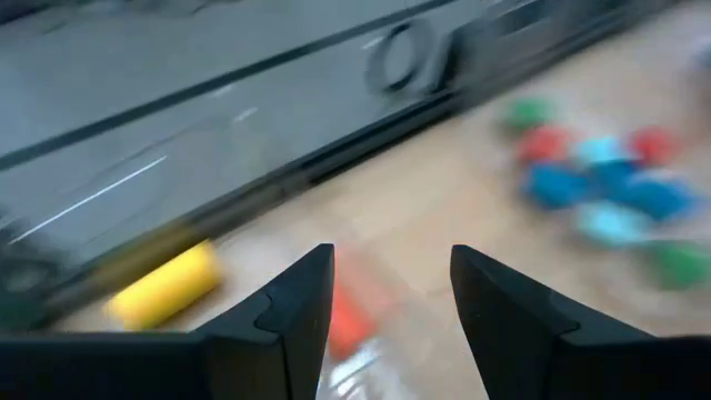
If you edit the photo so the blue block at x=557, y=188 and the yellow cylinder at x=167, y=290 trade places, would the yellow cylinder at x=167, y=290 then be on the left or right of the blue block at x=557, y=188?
right
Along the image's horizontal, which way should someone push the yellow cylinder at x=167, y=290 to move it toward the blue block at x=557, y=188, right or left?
right
